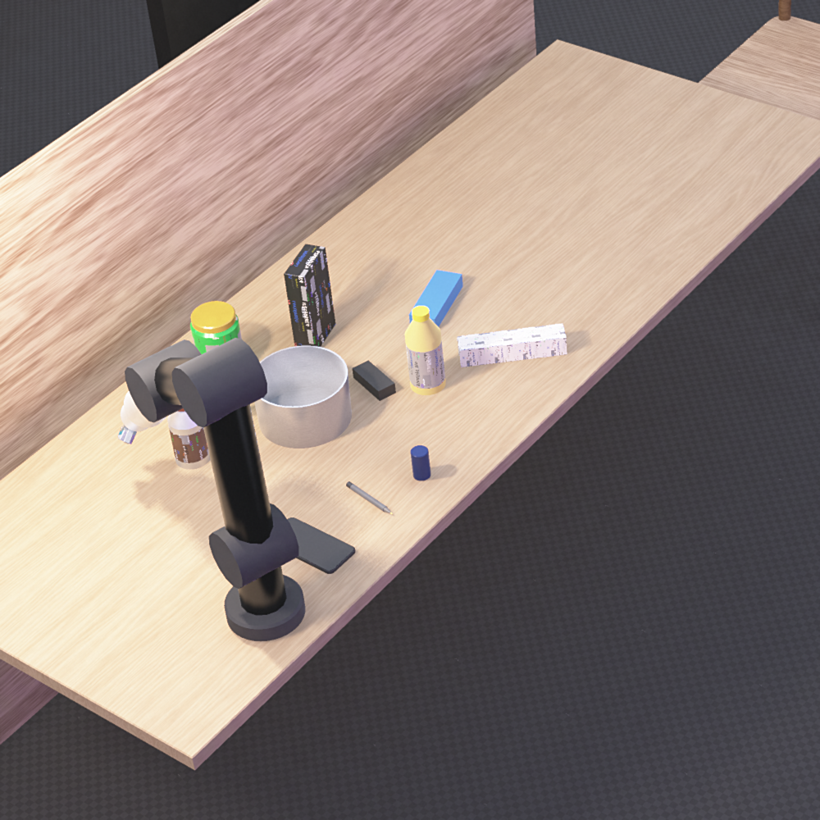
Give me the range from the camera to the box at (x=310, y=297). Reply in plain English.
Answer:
The estimated depth of the box at (x=310, y=297) from the camera is 3.98 metres.
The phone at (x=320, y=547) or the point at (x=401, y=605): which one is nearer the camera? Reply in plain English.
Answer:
The nearer to the camera, of the phone at (x=320, y=547) and the point at (x=401, y=605), is the phone at (x=320, y=547).
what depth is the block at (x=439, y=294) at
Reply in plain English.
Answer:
Measured from the camera, the block at (x=439, y=294) is 4.11 metres away.
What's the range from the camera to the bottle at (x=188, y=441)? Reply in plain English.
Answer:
The distance from the camera to the bottle at (x=188, y=441) is 3.79 metres.
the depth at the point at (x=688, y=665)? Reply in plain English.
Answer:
From the lens, the point at (x=688, y=665) is about 4.23 metres away.
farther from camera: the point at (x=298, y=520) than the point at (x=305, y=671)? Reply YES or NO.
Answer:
NO.
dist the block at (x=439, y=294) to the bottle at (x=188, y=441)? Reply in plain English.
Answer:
The straight-line distance between the block at (x=439, y=294) and the bottle at (x=188, y=441) is 0.60 metres.
